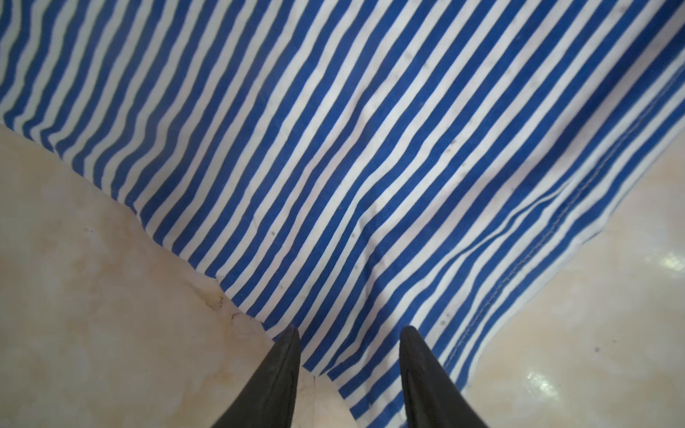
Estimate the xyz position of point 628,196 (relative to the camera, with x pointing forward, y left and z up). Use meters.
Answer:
(0.102, -0.123, 0.007)

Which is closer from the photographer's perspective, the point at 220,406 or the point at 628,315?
the point at 628,315

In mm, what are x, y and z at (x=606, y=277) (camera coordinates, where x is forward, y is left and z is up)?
(109, -120, -27)

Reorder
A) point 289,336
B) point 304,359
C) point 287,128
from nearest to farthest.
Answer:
point 289,336 < point 287,128 < point 304,359

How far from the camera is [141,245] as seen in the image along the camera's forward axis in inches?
4.91

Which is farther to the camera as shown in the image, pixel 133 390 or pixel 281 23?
pixel 133 390

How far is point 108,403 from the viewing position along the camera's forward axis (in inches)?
5.71

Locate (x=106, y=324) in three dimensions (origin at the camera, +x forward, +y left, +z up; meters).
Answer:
(0.135, 0.127, -0.056)

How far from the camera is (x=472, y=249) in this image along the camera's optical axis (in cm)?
11.1

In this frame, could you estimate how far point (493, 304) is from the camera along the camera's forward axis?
115 millimetres

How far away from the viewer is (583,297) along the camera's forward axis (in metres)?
0.112

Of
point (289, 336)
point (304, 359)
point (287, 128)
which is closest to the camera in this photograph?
point (289, 336)

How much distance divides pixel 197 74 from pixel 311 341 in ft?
0.425

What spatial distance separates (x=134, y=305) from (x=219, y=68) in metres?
0.122

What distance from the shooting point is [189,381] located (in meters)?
0.138

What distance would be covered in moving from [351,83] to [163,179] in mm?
97

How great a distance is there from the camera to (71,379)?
14.4 centimetres

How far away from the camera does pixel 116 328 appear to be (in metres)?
0.135

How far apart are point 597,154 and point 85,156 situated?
23.1 centimetres

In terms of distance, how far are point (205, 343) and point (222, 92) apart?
4.68 inches

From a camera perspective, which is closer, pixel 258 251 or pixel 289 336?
pixel 289 336

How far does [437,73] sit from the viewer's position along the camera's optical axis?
0.321 ft

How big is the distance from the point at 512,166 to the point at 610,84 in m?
0.046
